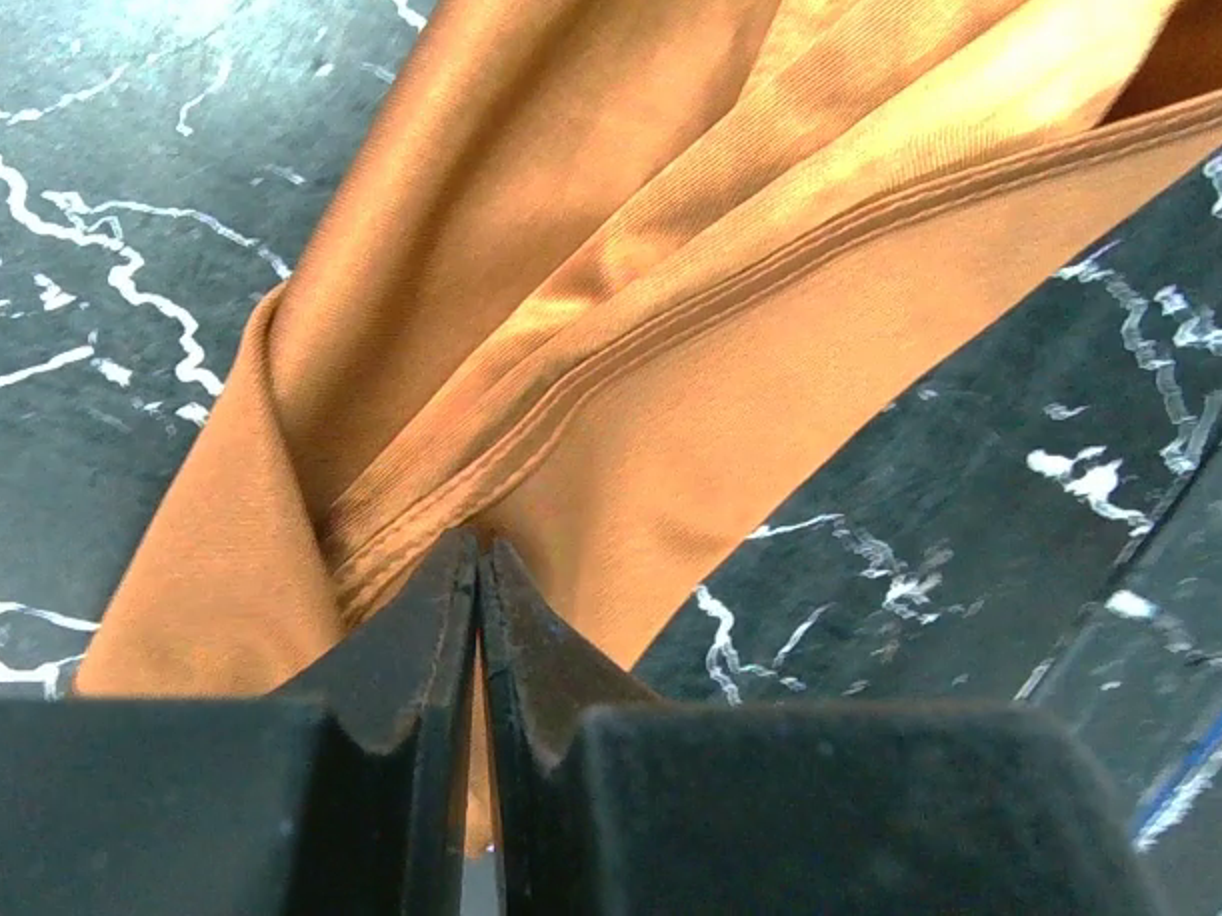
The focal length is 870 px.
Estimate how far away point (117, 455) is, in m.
0.151
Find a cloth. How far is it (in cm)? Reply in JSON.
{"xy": [731, 171], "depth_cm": 14.2}
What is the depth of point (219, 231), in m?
0.143
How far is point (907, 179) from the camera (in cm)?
13.7
